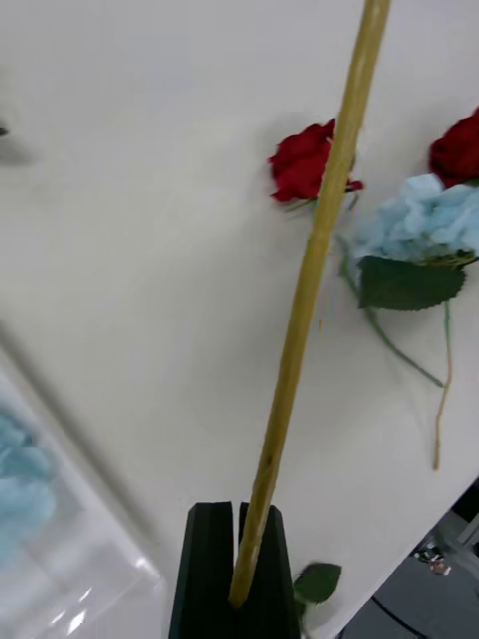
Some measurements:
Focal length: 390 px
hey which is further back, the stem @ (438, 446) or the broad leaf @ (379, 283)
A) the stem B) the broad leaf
A
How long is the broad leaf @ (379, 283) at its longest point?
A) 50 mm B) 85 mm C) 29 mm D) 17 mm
B
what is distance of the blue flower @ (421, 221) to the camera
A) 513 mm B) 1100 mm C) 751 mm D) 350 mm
D
